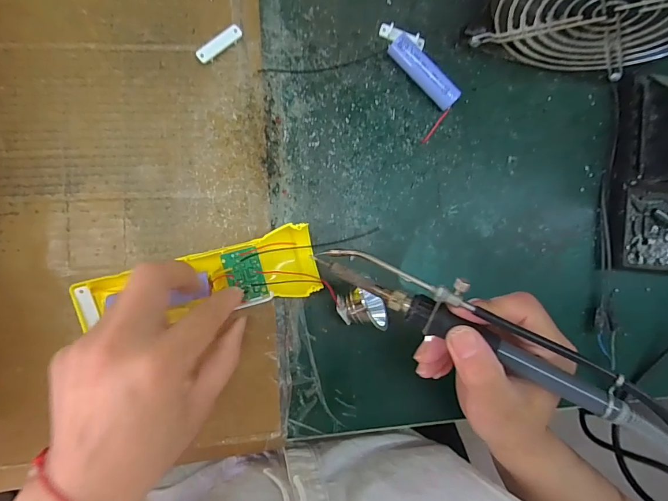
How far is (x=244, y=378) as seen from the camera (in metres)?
0.287

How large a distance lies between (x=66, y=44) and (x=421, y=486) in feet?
1.235

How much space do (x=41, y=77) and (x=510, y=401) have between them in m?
0.362

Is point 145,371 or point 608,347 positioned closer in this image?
point 145,371

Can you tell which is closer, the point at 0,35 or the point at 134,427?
the point at 134,427

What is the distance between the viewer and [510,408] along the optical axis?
0.218 metres

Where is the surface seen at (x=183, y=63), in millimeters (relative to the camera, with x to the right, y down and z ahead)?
(-108, -134, 280)

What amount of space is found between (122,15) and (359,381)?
31.6cm

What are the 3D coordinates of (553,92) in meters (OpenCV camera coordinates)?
(0.174, -0.126, 0.319)

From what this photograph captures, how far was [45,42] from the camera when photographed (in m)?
0.265

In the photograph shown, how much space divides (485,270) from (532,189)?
76mm

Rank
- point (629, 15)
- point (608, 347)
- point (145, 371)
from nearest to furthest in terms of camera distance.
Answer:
point (145, 371), point (629, 15), point (608, 347)

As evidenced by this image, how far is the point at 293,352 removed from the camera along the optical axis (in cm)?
29.8

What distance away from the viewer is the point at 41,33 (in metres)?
0.265

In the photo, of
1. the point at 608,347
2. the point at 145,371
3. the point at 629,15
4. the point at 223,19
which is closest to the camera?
the point at 145,371

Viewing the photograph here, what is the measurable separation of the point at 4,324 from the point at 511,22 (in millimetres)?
402

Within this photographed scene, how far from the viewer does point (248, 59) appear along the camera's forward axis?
28.7 centimetres

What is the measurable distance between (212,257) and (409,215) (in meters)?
0.153

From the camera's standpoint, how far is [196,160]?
283 millimetres

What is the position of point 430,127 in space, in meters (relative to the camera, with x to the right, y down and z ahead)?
(0.076, -0.096, 0.312)

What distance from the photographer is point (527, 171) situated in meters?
0.321

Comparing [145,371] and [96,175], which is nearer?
[145,371]

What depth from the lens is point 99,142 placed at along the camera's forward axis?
27.2 centimetres
